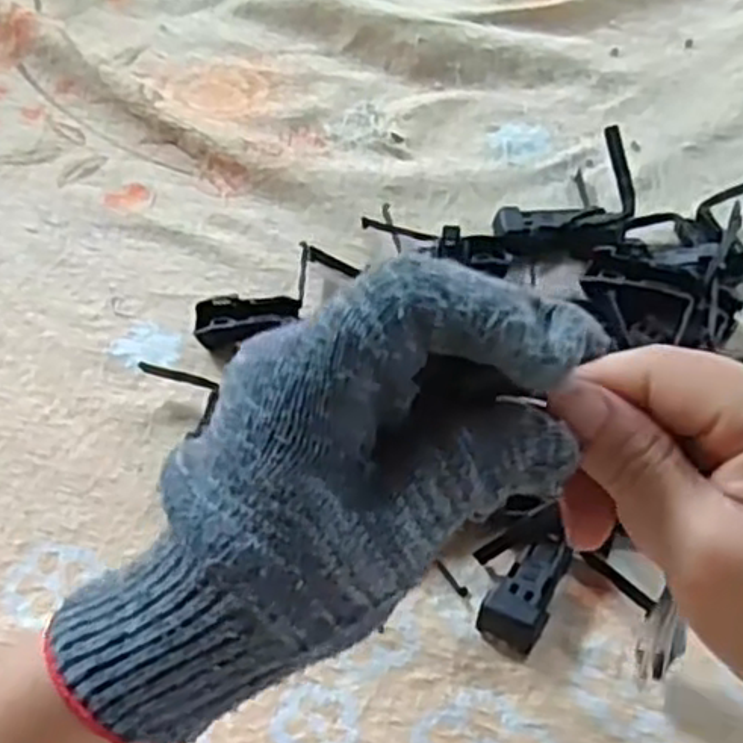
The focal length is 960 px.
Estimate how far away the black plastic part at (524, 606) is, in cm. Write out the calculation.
Edges: (555, 540), (496, 647)
True size ≈ 4.2 cm
Apparent size = √((555 − 496)² + (647 − 540)²) = 122 px
Distance from the camera = focal length × true size / apparent size = 960 × 4.2 / 122 = 33.0 cm
